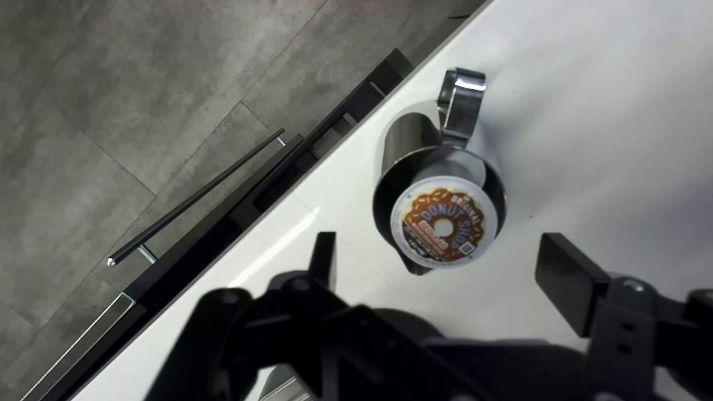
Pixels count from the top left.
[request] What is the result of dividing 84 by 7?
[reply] 12
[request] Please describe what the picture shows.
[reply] A black gripper is positioned near a metal pitcher with a coffee pod at its opening, on a white surface above a grey floor.
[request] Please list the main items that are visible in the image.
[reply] Coffee pod, metal pitcher, counter, drawer handle, gripper
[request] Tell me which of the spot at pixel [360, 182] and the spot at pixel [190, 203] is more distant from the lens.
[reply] The spot at pixel [190, 203].
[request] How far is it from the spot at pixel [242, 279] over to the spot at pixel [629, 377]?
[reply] 12.2 inches.
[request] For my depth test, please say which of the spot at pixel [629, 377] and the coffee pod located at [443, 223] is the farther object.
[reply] The coffee pod located at [443, 223].
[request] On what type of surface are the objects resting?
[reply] A white countertop
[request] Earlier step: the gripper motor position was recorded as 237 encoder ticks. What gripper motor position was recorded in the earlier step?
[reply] The recorded gripper motor position was 237 encoder ticks.
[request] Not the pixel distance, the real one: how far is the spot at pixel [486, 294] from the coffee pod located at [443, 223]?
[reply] 6.8 inches.
